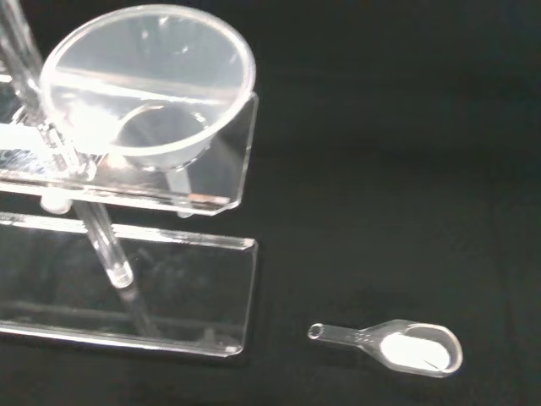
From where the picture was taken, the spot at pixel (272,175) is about 470 mm away.
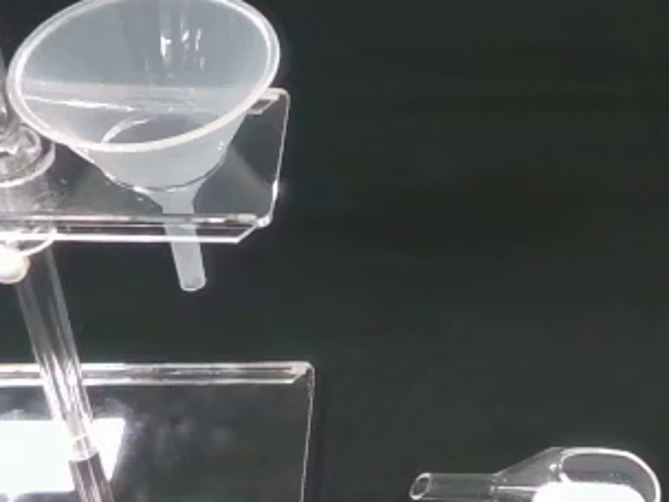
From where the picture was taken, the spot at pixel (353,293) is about 684 mm away.
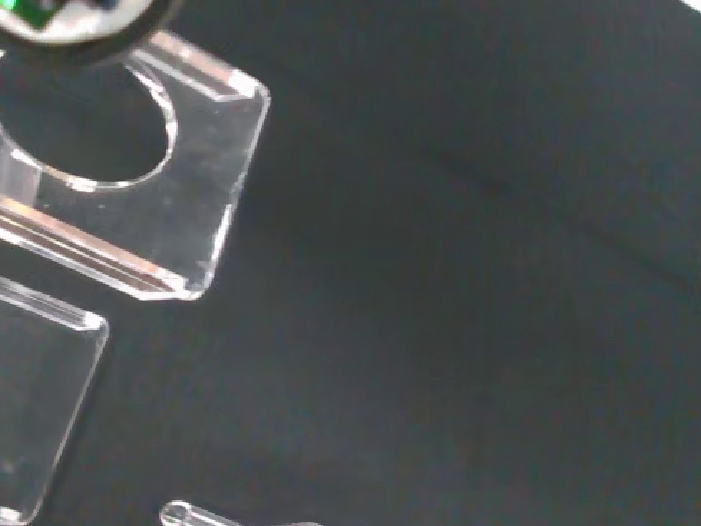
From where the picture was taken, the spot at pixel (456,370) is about 475 mm away.
